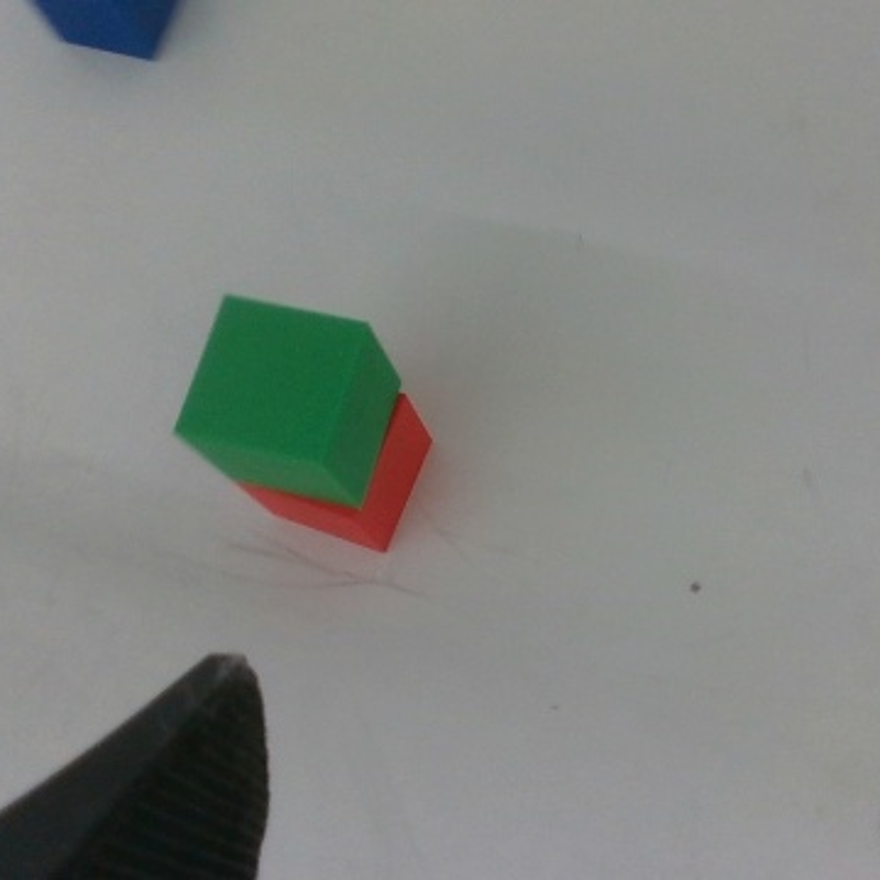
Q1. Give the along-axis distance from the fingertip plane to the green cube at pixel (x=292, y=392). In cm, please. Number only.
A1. 23.3

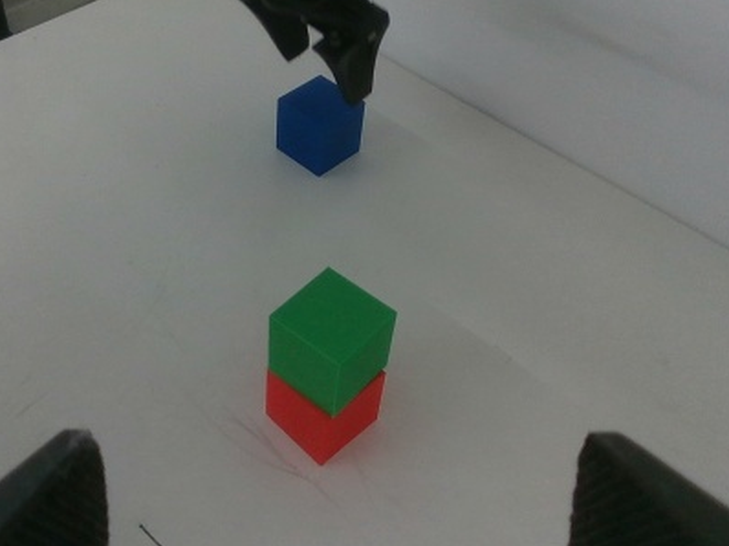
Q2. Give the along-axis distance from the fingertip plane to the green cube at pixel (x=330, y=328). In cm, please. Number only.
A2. 29.8

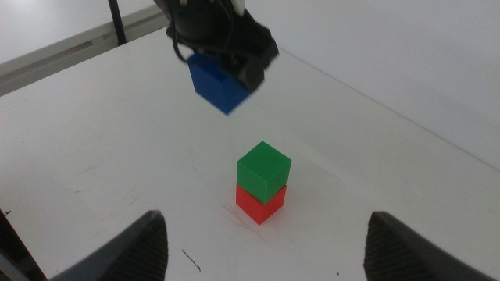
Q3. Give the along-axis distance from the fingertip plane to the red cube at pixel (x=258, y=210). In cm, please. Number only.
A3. 31.9

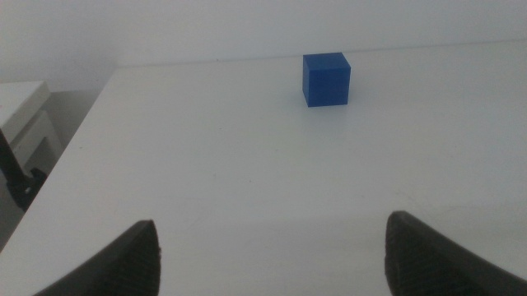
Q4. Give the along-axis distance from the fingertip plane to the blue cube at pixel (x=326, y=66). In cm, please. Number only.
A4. 34.7

